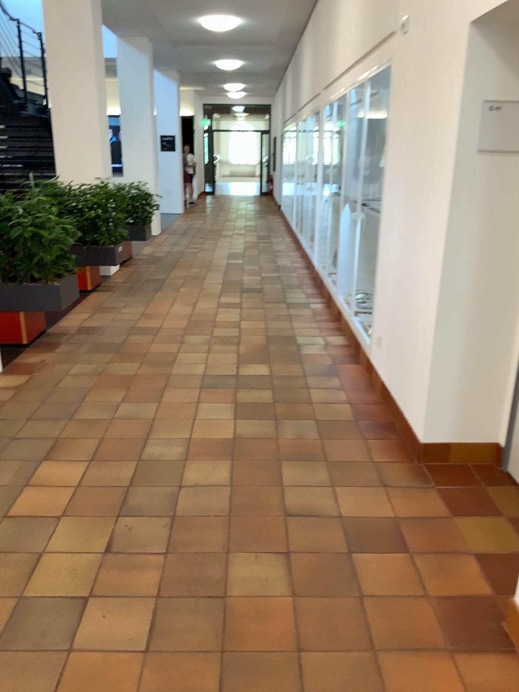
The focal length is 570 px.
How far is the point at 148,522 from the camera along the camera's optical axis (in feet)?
8.36

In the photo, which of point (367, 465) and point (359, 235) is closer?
point (367, 465)

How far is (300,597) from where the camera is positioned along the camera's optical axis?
2133 millimetres

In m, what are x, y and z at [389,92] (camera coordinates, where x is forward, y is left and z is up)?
(3.59, -0.82, 1.54)

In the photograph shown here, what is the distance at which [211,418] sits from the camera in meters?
3.53

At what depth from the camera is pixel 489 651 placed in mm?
1906

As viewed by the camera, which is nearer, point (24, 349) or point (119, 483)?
point (119, 483)

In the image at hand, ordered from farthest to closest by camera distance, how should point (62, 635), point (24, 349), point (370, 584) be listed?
point (24, 349) > point (370, 584) > point (62, 635)

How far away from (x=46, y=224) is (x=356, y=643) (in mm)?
3991

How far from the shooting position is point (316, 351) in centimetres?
480

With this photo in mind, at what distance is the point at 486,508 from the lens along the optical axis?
266 centimetres

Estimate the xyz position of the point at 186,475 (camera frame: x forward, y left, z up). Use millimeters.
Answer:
(2918, 365, -698)

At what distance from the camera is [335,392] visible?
3.97 m

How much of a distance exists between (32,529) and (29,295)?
2711 mm

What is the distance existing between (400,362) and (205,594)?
190 cm

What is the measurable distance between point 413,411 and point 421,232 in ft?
3.15

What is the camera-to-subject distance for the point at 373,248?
451cm

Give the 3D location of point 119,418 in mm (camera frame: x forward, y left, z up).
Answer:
(3498, 850, -491)

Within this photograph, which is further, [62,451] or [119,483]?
[62,451]

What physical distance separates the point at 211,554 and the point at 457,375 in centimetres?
153

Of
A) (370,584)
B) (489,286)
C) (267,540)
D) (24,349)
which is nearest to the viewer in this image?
(370,584)

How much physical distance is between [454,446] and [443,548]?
853mm

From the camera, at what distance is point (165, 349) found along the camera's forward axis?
188 inches
